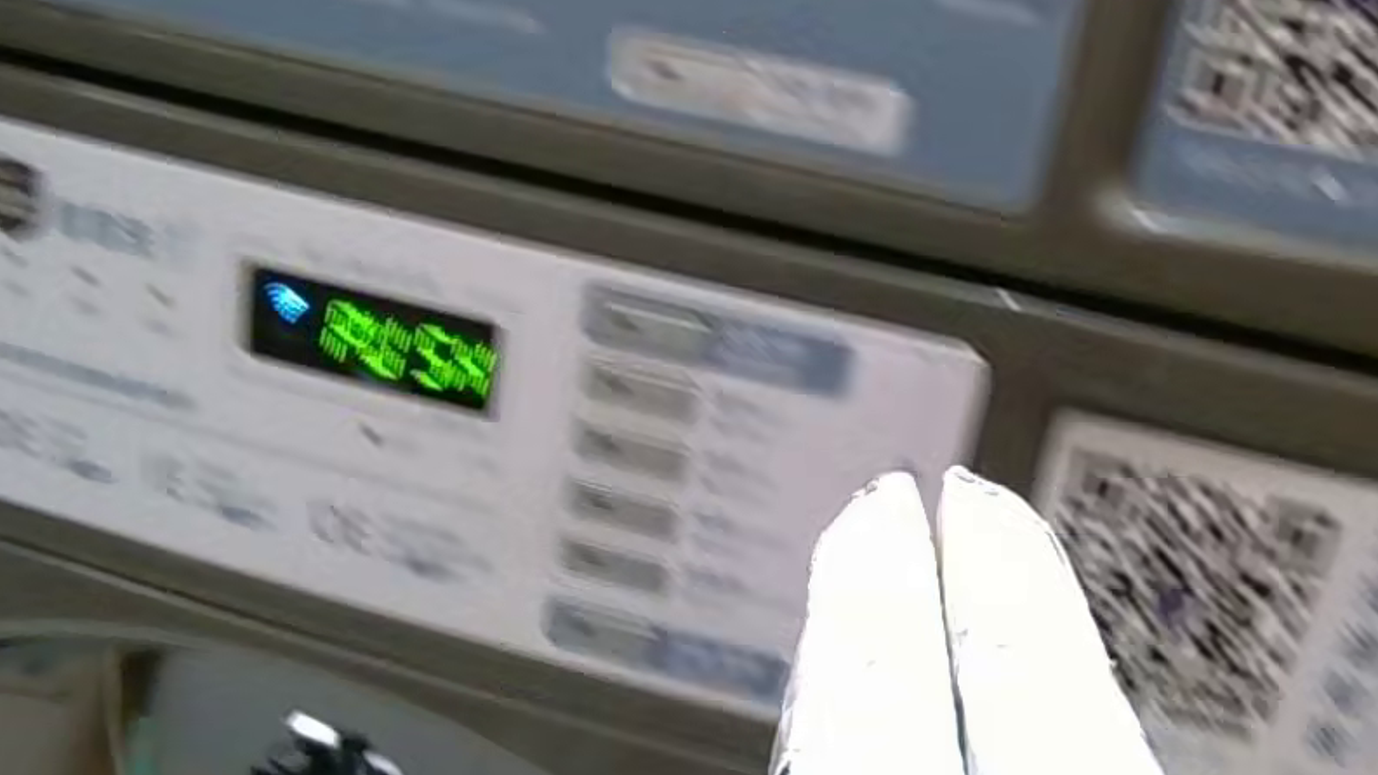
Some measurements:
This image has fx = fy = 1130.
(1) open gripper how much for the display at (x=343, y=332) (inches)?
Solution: 0.9 inches
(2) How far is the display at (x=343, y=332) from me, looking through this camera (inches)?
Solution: 11.2 inches
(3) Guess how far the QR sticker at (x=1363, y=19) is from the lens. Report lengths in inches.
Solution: 8.8 inches
